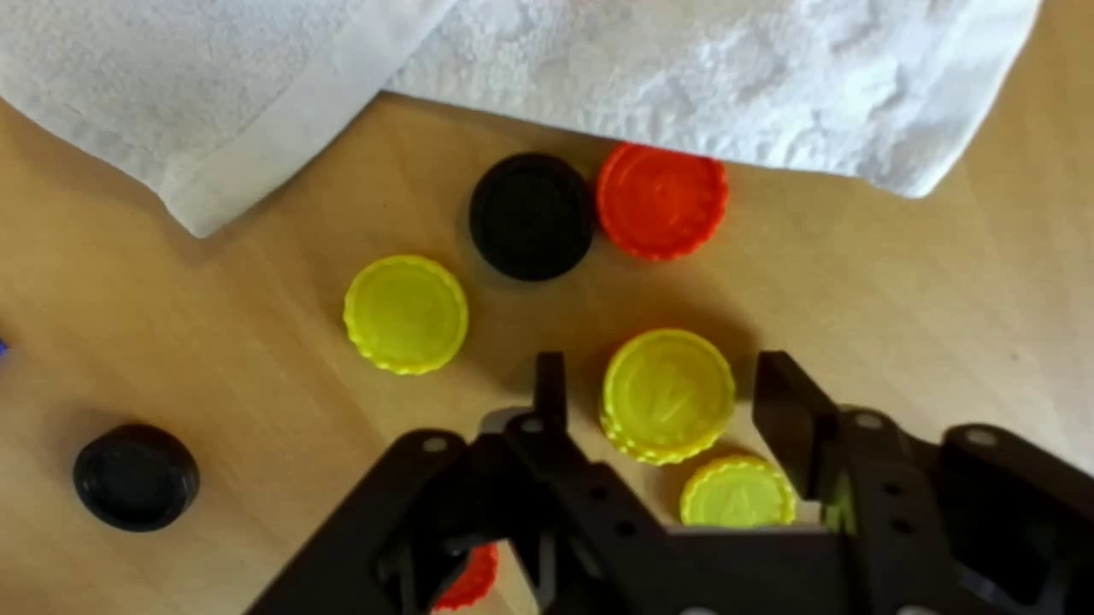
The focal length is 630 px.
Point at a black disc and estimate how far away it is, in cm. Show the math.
Position in the image: (532, 218)
Edge pixels: (521, 153), (543, 281)
Size in pixels = √((543 − 521)² + (281 − 153)²) = 130 px
Actual size ≈ 3.1 cm
Depth = focal length × actual size / size in pixels = 630 × 3.1 / 130 = 15.0 cm
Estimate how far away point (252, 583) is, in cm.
19.3
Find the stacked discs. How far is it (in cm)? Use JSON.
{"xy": [668, 396], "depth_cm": 15.4}
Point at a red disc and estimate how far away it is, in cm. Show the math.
Position in the image: (663, 202)
Edge pixels: (595, 193), (723, 218)
Size in pixels = √((723 − 595)² + (218 − 193)²) = 130 px
Actual size ≈ 3.2 cm
Depth = focal length × actual size / size in pixels = 630 × 3.2 / 130 = 15.5 cm
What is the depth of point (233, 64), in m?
0.138
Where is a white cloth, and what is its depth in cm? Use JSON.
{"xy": [685, 77], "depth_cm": 13.2}
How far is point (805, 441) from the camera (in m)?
0.135
